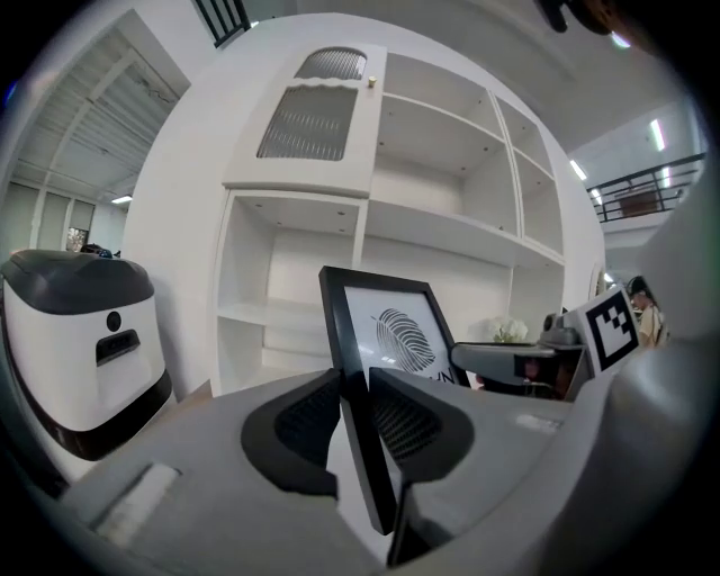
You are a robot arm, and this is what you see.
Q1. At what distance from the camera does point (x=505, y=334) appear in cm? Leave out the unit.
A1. 47

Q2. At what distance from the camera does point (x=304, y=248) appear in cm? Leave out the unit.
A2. 53

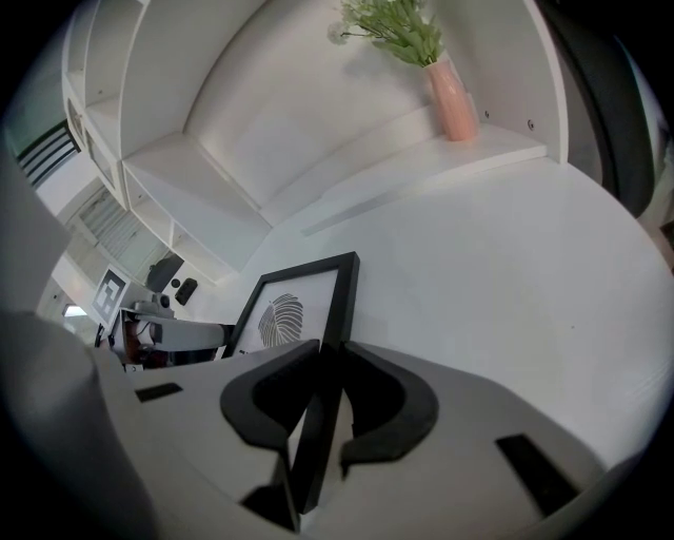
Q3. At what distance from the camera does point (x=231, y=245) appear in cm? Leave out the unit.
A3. 44

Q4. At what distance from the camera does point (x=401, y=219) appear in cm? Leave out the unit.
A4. 17

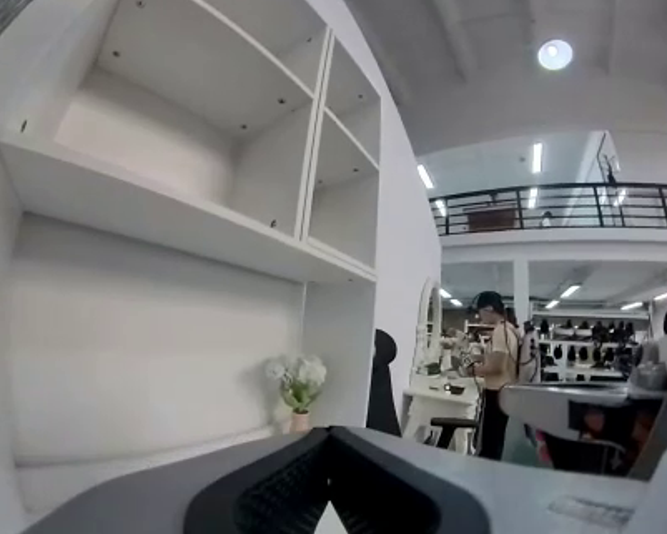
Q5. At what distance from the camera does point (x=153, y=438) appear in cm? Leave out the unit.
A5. 37

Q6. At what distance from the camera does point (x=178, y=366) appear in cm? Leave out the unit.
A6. 45

